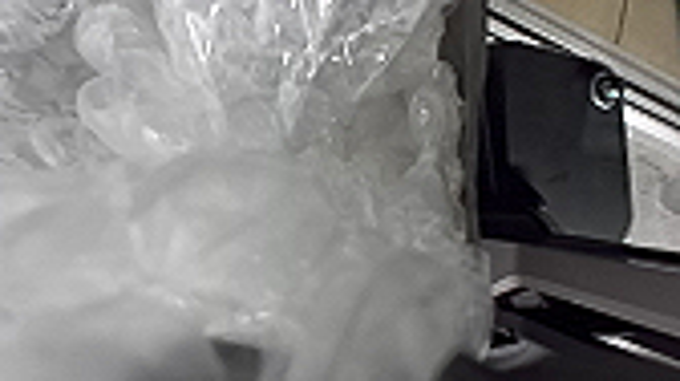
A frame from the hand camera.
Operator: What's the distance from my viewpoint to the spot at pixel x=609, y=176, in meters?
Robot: Estimated at 0.561 meters.
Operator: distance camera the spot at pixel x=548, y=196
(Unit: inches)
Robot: 20.5 inches, roughly.
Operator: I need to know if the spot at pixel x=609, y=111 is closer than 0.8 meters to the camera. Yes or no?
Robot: yes
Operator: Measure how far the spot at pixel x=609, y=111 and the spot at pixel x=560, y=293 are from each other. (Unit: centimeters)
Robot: Close to 44.0 centimeters.
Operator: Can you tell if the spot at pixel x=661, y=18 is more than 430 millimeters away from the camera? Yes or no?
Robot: yes
